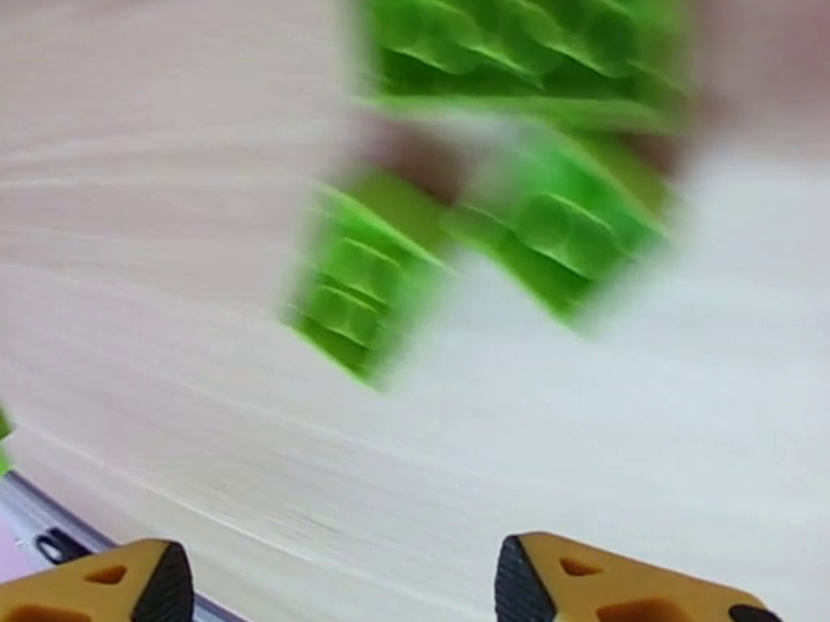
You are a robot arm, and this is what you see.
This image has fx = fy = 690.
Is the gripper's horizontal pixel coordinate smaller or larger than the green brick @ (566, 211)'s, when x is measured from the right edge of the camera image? larger
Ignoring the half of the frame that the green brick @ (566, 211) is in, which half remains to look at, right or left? left
